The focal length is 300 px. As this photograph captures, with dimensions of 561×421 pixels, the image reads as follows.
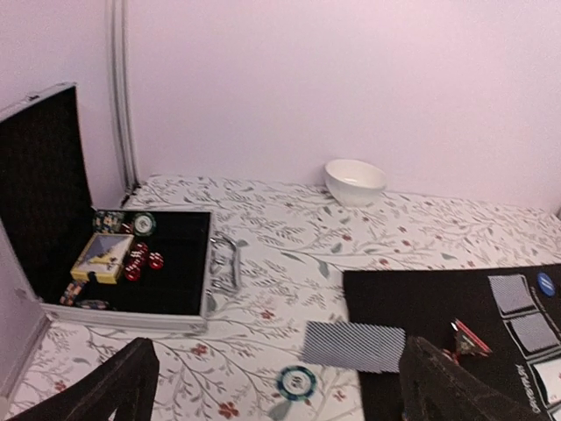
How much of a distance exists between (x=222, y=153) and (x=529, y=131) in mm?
727

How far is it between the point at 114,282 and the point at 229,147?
1.139 feet

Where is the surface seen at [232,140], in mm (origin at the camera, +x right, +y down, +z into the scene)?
(-89, -129, 571)

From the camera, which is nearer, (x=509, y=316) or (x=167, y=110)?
(x=509, y=316)

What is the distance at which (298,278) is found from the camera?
393 mm

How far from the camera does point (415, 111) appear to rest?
1.740 ft

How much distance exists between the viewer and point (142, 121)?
0.544 metres

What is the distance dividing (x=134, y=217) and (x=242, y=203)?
0.194 meters

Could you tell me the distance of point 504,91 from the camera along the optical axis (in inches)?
19.23

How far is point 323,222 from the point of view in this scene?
1.669 ft

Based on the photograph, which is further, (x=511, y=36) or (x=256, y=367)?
(x=511, y=36)

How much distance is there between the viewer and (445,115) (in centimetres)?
52.9

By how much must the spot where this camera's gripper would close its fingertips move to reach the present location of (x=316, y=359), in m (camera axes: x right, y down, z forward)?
(0.041, 0.110, 0.195)

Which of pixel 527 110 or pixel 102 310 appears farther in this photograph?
pixel 527 110

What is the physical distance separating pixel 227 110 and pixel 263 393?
0.469m

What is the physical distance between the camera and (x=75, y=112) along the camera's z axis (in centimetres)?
33.2

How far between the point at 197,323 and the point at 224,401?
0.086 metres

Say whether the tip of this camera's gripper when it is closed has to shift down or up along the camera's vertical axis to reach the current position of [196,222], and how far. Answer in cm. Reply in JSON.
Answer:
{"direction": "up", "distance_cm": 2.8}

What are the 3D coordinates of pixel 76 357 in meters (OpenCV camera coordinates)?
(-0.222, 0.165, 0.248)

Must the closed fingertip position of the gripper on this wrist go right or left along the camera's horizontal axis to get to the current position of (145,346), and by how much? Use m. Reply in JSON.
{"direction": "left", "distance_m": 0.045}

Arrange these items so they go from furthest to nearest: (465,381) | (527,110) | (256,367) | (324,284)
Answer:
(527,110) → (324,284) → (256,367) → (465,381)

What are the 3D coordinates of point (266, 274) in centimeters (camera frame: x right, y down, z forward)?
(-1.5, 9.1, 39.6)

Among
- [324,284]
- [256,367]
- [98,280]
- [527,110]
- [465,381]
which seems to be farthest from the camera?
[527,110]

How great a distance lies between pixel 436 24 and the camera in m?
0.434

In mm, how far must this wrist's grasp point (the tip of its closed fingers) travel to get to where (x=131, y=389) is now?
51

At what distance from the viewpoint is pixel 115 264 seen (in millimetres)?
339

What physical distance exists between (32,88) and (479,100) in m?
0.781
